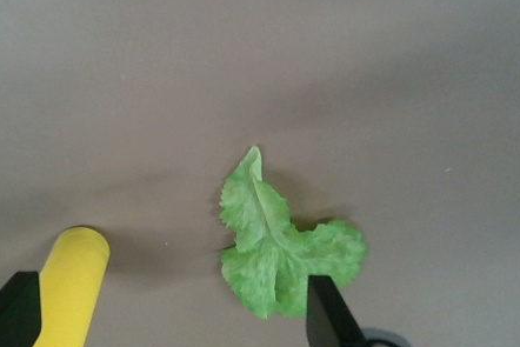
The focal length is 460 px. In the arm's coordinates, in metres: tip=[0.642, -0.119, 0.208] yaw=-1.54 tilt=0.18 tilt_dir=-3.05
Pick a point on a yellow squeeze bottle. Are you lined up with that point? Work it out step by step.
Yellow squeeze bottle: pixel (72, 273)
Where the gripper would land: (187, 120)
Error right in the image ~ -0.086 m
Error up in the image ~ -0.098 m
Image right, in the arm's axes = (cos(yaw), sin(yaw)) = (cos(-1.54), sin(-1.54)) = (0.031, -1.000)
Image up, in the arm's axes = (-sin(yaw), cos(yaw)) = (1.000, 0.031)
Move = error right * image right + error up * image up = -0.086 * (0.031, -1.000) + (-0.098) * (1.000, 0.031) = (-0.101, 0.083) m
Target = tip + move = (0.642, -0.119) + (-0.101, 0.083) = (0.541, -0.036) m
Length of the move = sqrt((-0.101)**2 + 0.083**2) = 0.131 m
Lined up (within 0.02 m)? 0.131 >= 0.02, so no
